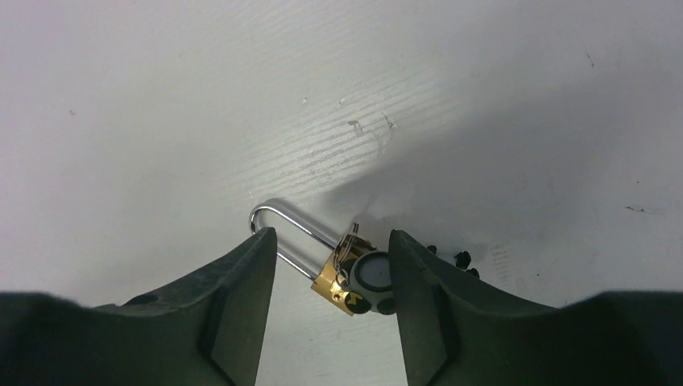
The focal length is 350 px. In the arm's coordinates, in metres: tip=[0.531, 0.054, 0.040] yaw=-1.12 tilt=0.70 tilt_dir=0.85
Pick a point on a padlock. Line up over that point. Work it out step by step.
Padlock: pixel (352, 279)
Spot straight below the gripper: (350, 216)
Error right in the image ≈ 0.007 m
Error up in the image ≈ -0.025 m
Image right, in the arm's axes = (cos(yaw), sin(yaw)) = (cos(-1.12), sin(-1.12)) = (0.436, -0.900)
Image up, in the arm's axes = (-sin(yaw), cos(yaw)) = (0.900, 0.436)
Move = error right × image right + error up × image up = 0.007 × (0.436, -0.900) + (-0.025) × (0.900, 0.436) = (-0.019, -0.017) m
New position = tip + move = (0.531, 0.054) + (-0.019, -0.017) = (0.512, 0.037) m
Distance to move = √((-0.019)² + (-0.017)²) = 0.025 m
Lined up before moving (within 0.02 m)? 0.025 ≥ 0.02, so no
